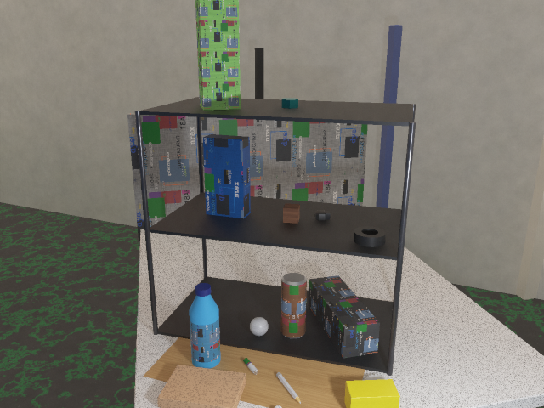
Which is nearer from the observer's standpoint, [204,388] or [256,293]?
[204,388]

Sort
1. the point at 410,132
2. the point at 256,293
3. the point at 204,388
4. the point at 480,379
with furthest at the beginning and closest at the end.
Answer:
the point at 256,293 > the point at 480,379 > the point at 204,388 > the point at 410,132

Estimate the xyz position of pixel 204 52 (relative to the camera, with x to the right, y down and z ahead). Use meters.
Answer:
(-0.124, -0.279, 0.895)

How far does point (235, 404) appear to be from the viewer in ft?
2.744

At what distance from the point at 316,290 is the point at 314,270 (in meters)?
0.270

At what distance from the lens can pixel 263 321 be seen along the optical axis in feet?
3.401

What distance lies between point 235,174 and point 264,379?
413 millimetres

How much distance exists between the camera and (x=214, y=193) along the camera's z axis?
1056mm

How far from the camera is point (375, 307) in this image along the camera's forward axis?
3.821 feet

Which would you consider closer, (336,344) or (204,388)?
(204,388)

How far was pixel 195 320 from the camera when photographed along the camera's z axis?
3.016 ft

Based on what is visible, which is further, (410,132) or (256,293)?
(256,293)

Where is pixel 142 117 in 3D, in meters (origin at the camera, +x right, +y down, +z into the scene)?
(-0.417, -0.278, 1.564)

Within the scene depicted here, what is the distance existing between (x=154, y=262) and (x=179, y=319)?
34.7 centimetres

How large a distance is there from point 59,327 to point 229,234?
2071 millimetres

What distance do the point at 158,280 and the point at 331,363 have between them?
55.9 centimetres

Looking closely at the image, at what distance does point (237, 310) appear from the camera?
1.148 metres

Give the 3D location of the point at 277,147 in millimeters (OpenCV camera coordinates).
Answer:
(19, -198, 1702)

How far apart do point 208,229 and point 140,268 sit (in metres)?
0.480

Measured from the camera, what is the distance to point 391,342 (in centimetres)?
91.1

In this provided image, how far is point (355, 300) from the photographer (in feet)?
3.452

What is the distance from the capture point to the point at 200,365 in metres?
0.948

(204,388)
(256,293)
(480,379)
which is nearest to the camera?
(204,388)
